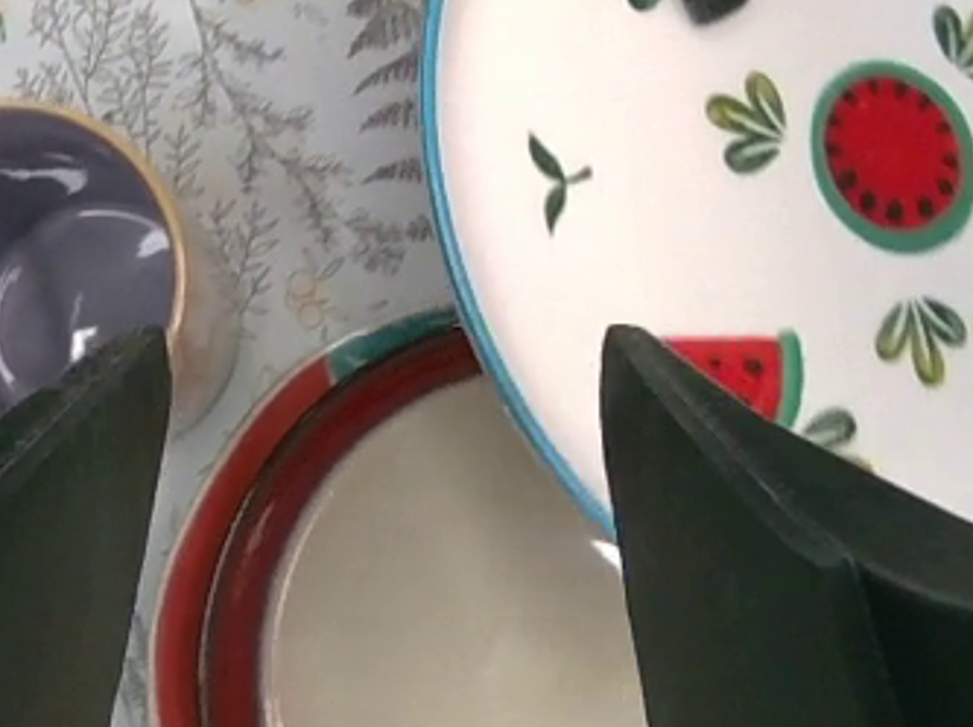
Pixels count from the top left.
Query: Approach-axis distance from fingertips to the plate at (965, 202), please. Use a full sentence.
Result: The remaining forward travel before the fingers are even with the plate at (965, 202) is 0.075 m.
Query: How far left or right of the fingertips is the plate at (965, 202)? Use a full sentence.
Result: The sideways correction needed to align the end effector with the plate at (965, 202) is 0.122 m to the right.
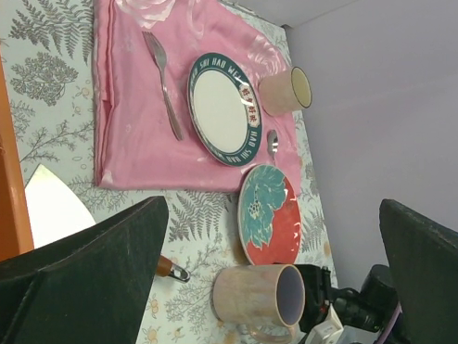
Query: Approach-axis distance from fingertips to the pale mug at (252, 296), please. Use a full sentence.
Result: The remaining forward travel before the fingers are even with the pale mug at (252, 296) is 0.098 m.
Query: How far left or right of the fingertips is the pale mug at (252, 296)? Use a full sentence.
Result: The sideways correction needed to align the end effector with the pale mug at (252, 296) is 0.031 m to the left.
